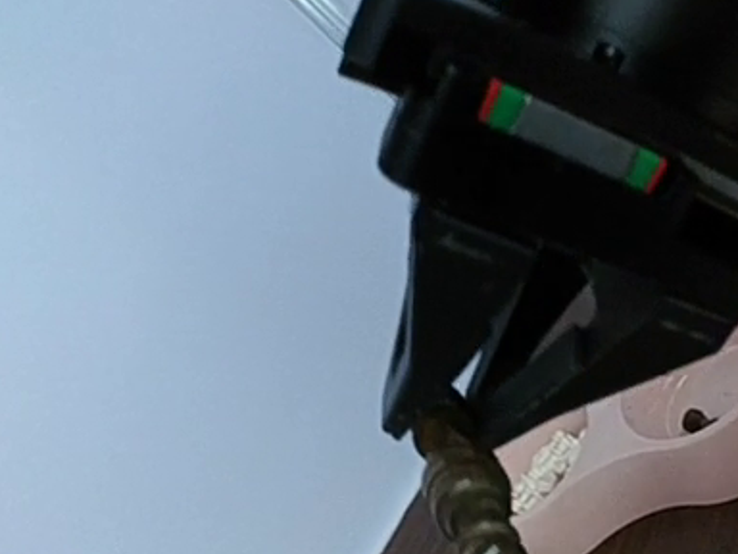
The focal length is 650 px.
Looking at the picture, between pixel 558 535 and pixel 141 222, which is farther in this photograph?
pixel 141 222

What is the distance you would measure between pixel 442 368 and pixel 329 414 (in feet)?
1.890

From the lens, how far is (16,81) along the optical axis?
2.033 ft

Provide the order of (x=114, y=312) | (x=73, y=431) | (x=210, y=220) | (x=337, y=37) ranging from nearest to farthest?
(x=73, y=431) → (x=114, y=312) → (x=210, y=220) → (x=337, y=37)

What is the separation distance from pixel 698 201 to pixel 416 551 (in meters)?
0.569

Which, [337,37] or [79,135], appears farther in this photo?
[337,37]

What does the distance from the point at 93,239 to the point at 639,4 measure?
631mm

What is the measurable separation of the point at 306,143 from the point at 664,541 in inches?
22.45

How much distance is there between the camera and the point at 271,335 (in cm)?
68.4

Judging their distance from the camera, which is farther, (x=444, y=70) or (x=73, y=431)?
(x=73, y=431)

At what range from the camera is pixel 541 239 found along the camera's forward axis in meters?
0.098

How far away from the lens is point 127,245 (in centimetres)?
64.2

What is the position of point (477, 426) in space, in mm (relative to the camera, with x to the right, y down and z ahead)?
(26, 36, 152)

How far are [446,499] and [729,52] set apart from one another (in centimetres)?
9.2

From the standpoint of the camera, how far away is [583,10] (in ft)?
0.295

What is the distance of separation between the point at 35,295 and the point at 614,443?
0.539 meters

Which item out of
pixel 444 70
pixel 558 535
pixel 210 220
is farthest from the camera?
pixel 210 220

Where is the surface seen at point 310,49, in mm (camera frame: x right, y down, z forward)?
(-79, -284, 780)

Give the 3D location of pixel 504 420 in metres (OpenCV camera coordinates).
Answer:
(0.031, 0.033, 0.145)

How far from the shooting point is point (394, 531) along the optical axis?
65.1cm

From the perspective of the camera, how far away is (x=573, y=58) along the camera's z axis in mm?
83

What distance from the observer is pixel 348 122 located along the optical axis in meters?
0.780

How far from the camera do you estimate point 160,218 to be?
0.662 metres
